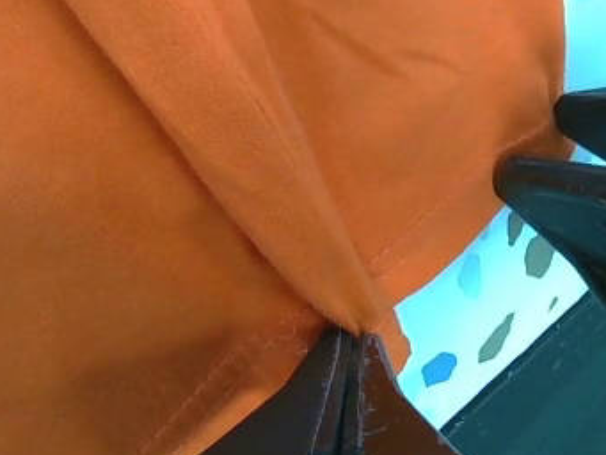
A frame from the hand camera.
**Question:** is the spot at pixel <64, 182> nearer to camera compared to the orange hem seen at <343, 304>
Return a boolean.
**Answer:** True

